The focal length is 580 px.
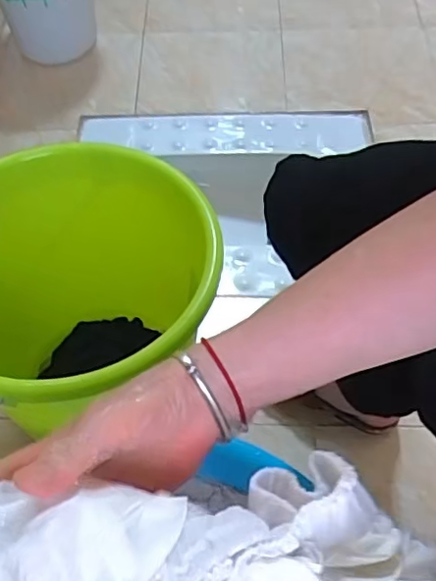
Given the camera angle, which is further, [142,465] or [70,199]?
[70,199]

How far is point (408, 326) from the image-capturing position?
0.33m

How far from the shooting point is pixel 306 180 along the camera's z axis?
1.453ft

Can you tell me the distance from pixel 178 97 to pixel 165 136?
85 mm

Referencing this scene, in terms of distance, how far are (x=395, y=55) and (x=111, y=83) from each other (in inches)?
22.59

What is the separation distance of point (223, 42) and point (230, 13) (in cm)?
9.4

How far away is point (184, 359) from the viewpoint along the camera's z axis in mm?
335

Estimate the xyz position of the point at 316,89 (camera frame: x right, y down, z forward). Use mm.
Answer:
(192, -393, 1166)

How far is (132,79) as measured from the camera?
1161 mm

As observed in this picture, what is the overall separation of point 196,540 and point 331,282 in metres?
0.15

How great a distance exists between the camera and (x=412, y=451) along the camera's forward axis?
2.484 ft

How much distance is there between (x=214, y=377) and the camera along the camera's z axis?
0.33 m

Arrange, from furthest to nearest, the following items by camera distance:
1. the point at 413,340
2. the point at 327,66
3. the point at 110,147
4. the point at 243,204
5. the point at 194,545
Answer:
1. the point at 327,66
2. the point at 243,204
3. the point at 110,147
4. the point at 413,340
5. the point at 194,545

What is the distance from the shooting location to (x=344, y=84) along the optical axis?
1.17m

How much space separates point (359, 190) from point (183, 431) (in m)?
0.23

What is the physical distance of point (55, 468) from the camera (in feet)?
0.87

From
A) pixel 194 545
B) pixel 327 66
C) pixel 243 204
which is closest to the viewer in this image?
pixel 194 545

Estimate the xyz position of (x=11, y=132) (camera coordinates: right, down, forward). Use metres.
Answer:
(-0.398, -0.303, 1.107)

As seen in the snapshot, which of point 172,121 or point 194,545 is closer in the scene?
point 194,545

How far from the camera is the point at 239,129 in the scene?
1.12 meters

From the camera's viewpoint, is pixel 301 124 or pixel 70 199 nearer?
pixel 70 199

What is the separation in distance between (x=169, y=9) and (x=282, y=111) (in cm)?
37.2

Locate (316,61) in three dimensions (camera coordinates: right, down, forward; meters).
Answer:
(0.217, -0.508, 1.320)
